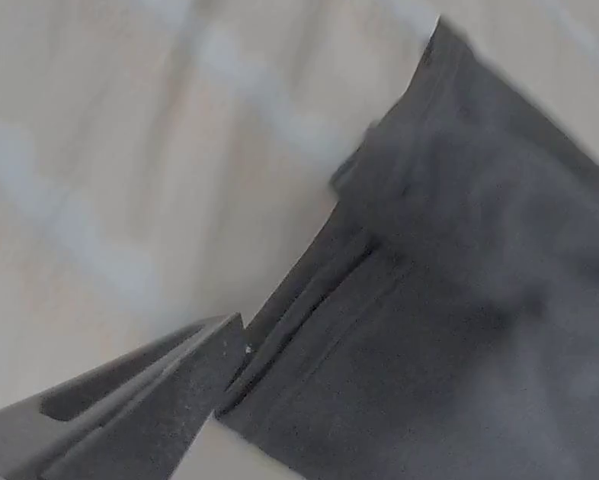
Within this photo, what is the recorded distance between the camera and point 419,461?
0.152 meters

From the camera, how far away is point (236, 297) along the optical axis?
0.133 m

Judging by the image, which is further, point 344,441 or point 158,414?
point 344,441

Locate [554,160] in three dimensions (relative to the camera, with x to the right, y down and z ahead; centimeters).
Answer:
(11.4, -3.2, 15.3)

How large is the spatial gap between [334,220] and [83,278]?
0.274ft

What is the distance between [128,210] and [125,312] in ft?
0.102

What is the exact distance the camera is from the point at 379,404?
0.480 ft

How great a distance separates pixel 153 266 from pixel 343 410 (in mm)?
80

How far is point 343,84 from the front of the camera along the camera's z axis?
0.143 m

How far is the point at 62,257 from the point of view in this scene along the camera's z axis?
12.5 cm

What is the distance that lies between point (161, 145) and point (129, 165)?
0.48 inches

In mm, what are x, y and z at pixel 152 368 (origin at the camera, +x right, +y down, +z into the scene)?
(-29, 25, 80)

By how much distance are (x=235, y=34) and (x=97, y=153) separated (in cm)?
6.3

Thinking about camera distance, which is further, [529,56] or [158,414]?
[529,56]

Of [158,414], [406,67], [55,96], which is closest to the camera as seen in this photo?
[158,414]

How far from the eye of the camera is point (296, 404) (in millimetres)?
138

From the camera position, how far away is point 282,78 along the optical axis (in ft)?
0.454

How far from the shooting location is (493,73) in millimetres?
150

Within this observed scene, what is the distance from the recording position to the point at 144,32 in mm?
129

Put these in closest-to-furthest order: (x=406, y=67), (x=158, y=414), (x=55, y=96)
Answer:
(x=158, y=414)
(x=55, y=96)
(x=406, y=67)

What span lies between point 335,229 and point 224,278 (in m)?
0.040

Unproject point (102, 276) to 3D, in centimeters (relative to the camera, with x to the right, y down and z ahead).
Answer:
(-6.2, 1.3, 12.7)
